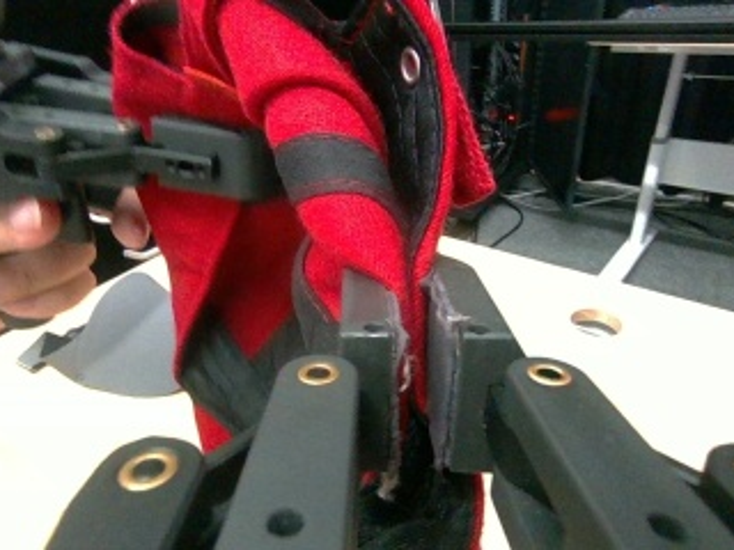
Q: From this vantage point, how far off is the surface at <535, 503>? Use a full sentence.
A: Relative to the camera, the surface at <535, 503> sits at a depth of 65 millimeters.
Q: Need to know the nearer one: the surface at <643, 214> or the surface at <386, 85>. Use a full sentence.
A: Of the surface at <643, 214> and the surface at <386, 85>, the shallower in depth is the surface at <386, 85>.
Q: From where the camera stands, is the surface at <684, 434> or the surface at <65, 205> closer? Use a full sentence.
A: Weighing the surface at <684, 434> against the surface at <65, 205> for camera distance, the nearer is the surface at <65, 205>.
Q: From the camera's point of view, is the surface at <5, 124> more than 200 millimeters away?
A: No.
